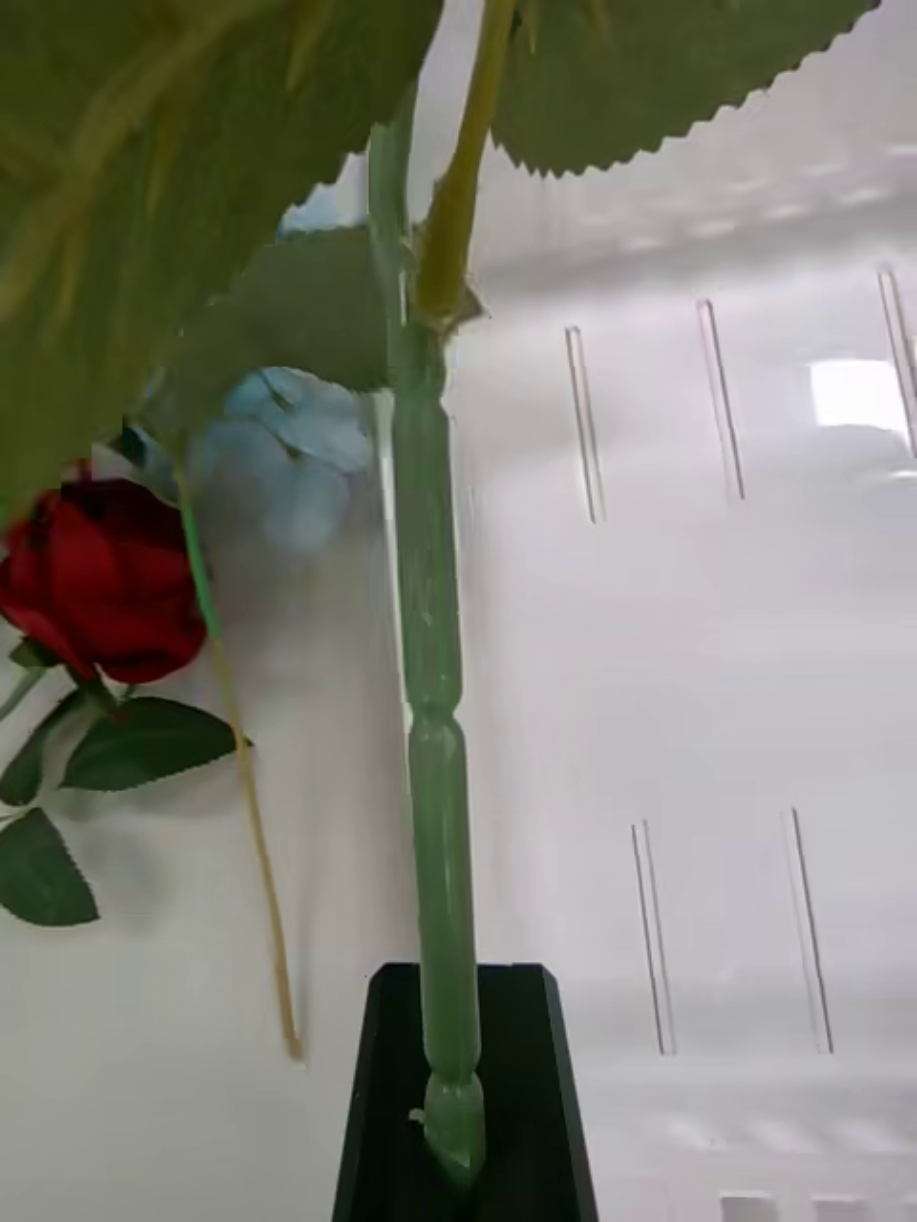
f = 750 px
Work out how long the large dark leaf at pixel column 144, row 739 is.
Approx. 59 millimetres

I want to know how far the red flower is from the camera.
Approx. 251 millimetres

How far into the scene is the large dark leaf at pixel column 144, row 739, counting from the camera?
Approx. 280 millimetres

